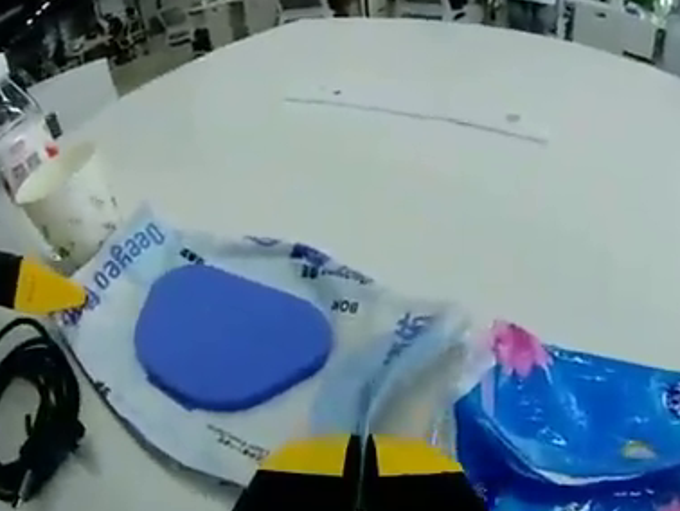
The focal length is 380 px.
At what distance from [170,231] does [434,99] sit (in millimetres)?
297

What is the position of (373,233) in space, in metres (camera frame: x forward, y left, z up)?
(0.229, -0.020, 0.014)

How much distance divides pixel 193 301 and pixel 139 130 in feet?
1.238

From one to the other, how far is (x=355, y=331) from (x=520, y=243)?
115 mm

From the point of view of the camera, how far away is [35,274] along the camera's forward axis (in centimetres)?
15.5

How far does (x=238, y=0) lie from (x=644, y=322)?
422.8 cm

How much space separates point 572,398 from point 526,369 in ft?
0.082

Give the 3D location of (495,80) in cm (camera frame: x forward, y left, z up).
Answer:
(42.0, -19.6, 22.7)

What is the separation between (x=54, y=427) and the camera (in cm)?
13.8

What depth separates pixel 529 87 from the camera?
399 millimetres

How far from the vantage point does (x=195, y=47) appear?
386.2cm

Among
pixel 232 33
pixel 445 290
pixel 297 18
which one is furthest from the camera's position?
pixel 232 33

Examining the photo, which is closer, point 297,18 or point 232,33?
point 297,18

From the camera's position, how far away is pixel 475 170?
0.877 feet

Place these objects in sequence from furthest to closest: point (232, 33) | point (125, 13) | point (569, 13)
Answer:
point (125, 13) > point (232, 33) > point (569, 13)

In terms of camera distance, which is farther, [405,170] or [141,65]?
[141,65]

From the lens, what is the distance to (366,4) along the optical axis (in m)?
2.926

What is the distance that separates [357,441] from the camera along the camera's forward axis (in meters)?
0.103

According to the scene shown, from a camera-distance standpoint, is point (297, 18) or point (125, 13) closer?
point (297, 18)

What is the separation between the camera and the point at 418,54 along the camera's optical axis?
0.527m

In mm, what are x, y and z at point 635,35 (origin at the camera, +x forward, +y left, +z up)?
(1731, -2071, 1608)

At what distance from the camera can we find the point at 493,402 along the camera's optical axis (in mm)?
117

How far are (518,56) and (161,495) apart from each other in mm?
688
